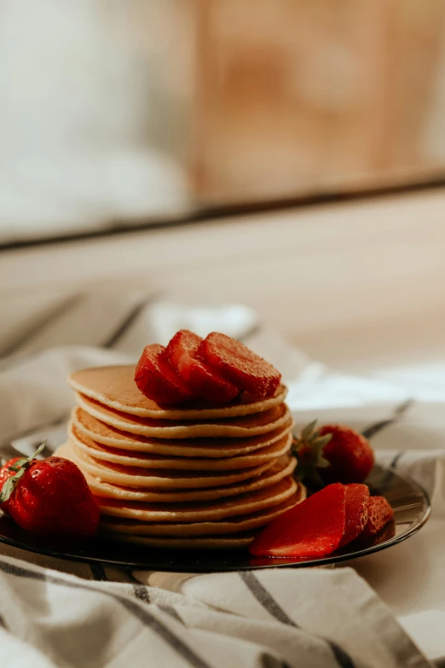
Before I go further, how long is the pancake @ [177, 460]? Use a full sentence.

The estimate for the length of the pancake @ [177, 460] is 100 mm.

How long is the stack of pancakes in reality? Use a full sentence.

At full length, the stack of pancakes measures close to 111 mm.

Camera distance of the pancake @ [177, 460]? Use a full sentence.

The camera is separated from the pancake @ [177, 460] by 624 mm.

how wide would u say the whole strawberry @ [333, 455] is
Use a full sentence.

The physical width of the whole strawberry @ [333, 455] comes out to 30 mm.

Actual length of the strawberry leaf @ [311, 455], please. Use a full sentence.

Measured end to end, the strawberry leaf @ [311, 455] is approximately 34 mm.

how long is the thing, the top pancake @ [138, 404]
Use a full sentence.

The span of the top pancake @ [138, 404] along its longest direction is 100 mm.

